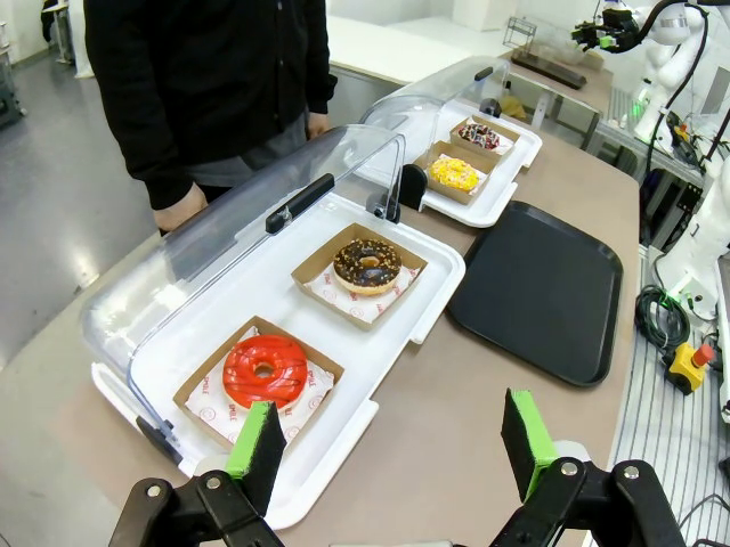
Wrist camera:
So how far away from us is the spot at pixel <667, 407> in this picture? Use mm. about 636 millimeters
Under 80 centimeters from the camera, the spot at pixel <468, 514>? yes
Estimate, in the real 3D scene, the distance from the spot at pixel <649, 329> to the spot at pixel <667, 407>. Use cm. about 18.2 centimeters
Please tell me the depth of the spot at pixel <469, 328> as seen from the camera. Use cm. about 53.8 centimeters
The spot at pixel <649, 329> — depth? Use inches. about 29.3 inches
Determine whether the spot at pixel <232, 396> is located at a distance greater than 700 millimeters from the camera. no
